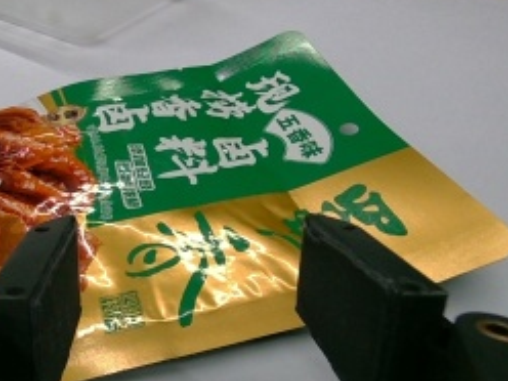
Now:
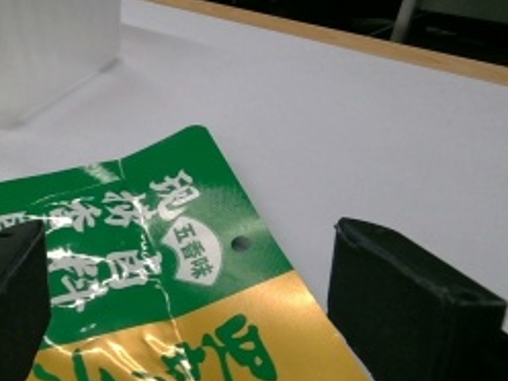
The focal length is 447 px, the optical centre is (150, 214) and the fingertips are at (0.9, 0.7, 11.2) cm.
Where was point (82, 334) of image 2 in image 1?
[201, 201]
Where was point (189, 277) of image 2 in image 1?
[299, 157]
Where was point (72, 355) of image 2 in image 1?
[195, 216]
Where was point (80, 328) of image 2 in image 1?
[198, 196]
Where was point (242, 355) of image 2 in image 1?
[367, 216]
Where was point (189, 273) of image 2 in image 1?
[299, 154]
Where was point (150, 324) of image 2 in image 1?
[266, 194]
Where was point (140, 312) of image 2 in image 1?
[254, 185]
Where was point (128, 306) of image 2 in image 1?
[240, 180]
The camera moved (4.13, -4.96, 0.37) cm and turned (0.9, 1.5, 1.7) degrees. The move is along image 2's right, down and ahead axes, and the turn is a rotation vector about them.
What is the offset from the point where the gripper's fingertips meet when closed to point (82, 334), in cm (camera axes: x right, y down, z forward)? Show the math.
Match in image 1: (201, 201)
Lens distortion: small
Corrected for the turn = (201, 201) rotated by (-0.9, -1.5, -1.7) degrees = (189, 207)
Parallax in y = 207 - 334 = -127 px
Pixels from centre = 207 - 214 = -7 px
Depth = (focal length * move down - pixels from centre * move ahead) / parallax = (447 * (-4.96) - (-7) * 0.37) / (-127) = (-2217.12 - (-2.59)) / (-127) = -2214.53 / (-127) = 17.4 cm
Right of the camera = (x - centre x) * depth / focal length = (82 - 150) * 17.4 / 447 = -2.6 cm
Down from the camera = (y - centre y) * depth / focal length = (334 - 214) * 17.4 / 447 = 4.7 cm
From the fingertips = (right, down, depth) - fingertips = (-2.6, 4.7, 17.4) - (0.9, 0.7, 11.2) = (-3.5, 4.0, 6.2) cm
Between the fingers? no
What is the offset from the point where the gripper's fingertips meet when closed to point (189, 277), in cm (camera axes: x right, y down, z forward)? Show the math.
Match in image 1: (299, 157)
Lens distortion: small
Corrected for the turn = (299, 157) rotated by (-0.9, -1.5, -1.7) degrees = (284, 160)
Parallax in y = 160 - 277 = -117 px
Pixels from centre = 160 - 214 = -54 px
Depth = (focal length * move down - pixels from centre * move ahead) / parallax = (447 * (-4.96) - (-54) * 0.37) / (-117) = (-2217.12 - (-19.98)) / (-117) = -2197.14 / (-117) = 18.8 cm
Right of the camera = (x - centre x) * depth / focal length = (189 - 150) * 18.8 / 447 = 1.6 cm
Down from the camera = (y - centre y) * depth / focal length = (277 - 214) * 18.8 / 447 = 2.6 cm
From the fingertips = (right, down, depth) - fingertips = (1.6, 2.6, 18.8) - (0.9, 0.7, 11.2) = (0.7, 1.9, 7.6) cm
Between the fingers? no
